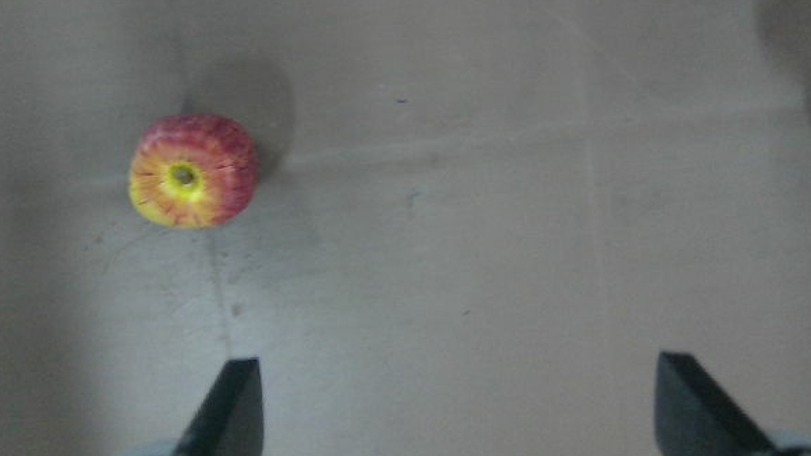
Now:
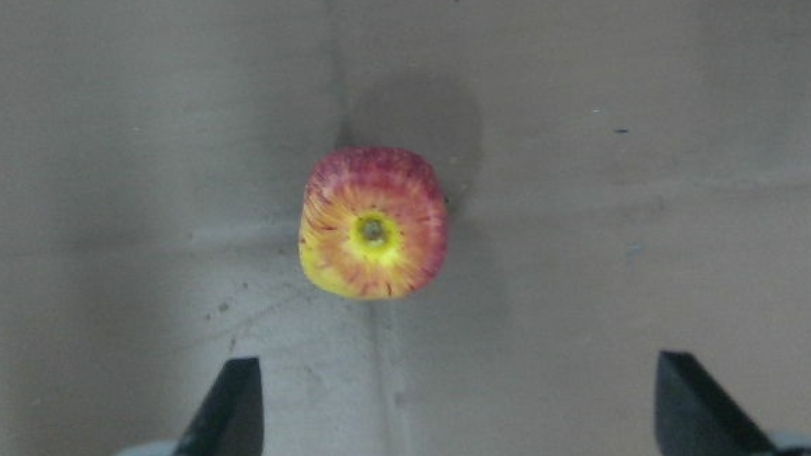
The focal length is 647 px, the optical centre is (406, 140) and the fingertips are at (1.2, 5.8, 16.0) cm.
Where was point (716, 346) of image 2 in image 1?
[475, 269]
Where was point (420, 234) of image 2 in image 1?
[218, 178]
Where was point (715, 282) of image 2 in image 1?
[471, 218]
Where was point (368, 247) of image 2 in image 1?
[181, 188]
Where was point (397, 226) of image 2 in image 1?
[201, 172]
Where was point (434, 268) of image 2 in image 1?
[233, 204]
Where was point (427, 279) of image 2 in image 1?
[229, 212]
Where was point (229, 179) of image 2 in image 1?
[101, 140]
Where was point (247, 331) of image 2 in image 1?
[116, 258]
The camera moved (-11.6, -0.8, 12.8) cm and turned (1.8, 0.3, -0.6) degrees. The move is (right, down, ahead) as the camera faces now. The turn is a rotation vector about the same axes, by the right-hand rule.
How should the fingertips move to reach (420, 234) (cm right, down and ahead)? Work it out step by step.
Match in image 1: (218, 178)
Lens distortion: small
Corrected for the turn = (218, 178) rotated by (-1.8, -0.3, 0.6) degrees = (213, 197)
Shift in x = 213 - 420 = -207 px
Pixels from centre = 213 - 406 = -193 px
Depth = (focal length × move right - pixels from centre × move ahead) / shift = (647 × (-11.6) - (-193) × 12.8) / (-207) = (-7505.2 - (-2470.4)) / (-207) = -5034.8 / (-207) = 24.3 cm
Right of the camera = (x - centre x) × depth / focal length = (420 - 406) × 24.3 / 647 = 0.5 cm
Down from the camera = (y - centre y) × depth / focal length = (234 - 140) × 24.3 / 647 = 3.5 cm
From the fingertips = (right, down, depth) - fingertips = (0.5, 3.5, 24.3) - (1.2, 5.8, 16.0) = (-0.7, -2.3, 8.3) cm
If I closed now, would that point be between the fingertips? no
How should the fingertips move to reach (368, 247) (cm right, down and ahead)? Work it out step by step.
Match in image 1: (181, 188)
Lens distortion: small
Corrected for the turn = (181, 188) rotated by (-1.8, -0.3, 0.6) degrees = (176, 206)
Shift in x = 176 - 368 = -192 px
Pixels from centre = 176 - 406 = -230 px
Depth = (focal length × move right - pixels from centre × move ahead) / shift = (647 × (-11.6) - (-230) × 12.8) / (-192) = (-7505.2 - (-2944)) / (-192) = -4561.2 / (-192) = 23.8 cm
Right of the camera = (x - centre x) × depth / focal length = (368 - 406) × 23.8 / 647 = -1.4 cm
Down from the camera = (y - centre y) × depth / focal length = (247 - 140) × 23.8 / 647 = 3.9 cm
From the fingertips = (right, down, depth) - fingertips = (-1.4, 3.9, 23.8) - (1.2, 5.8, 16.0) = (-2.6, -1.9, 7.8) cm
If I closed now, would that point be between the fingertips? no
